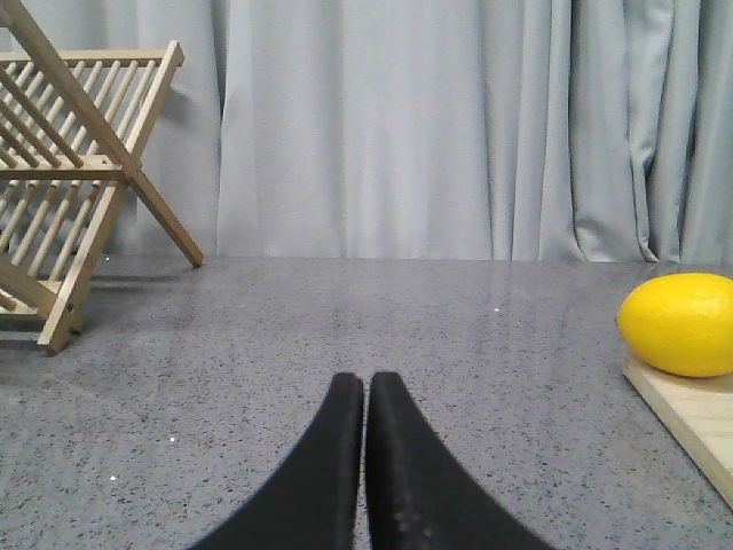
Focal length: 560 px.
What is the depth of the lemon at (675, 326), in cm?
35.8
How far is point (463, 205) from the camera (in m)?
0.74
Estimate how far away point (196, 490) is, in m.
0.29
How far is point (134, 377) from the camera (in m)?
0.42
